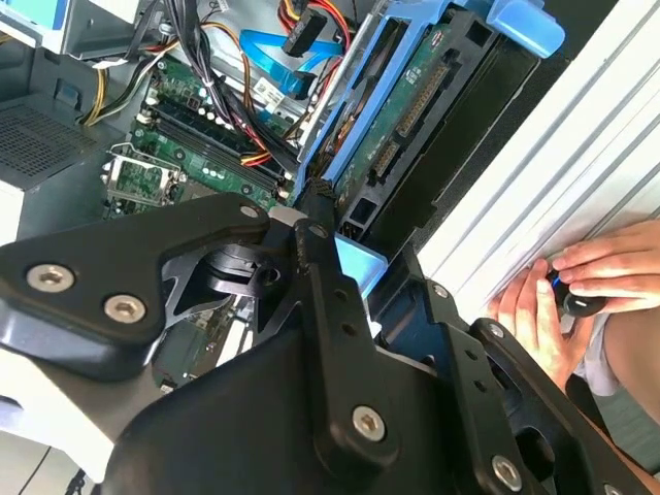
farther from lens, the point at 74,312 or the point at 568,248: the point at 568,248
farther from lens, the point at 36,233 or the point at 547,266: the point at 547,266
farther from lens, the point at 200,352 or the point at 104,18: the point at 200,352
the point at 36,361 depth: 6 cm
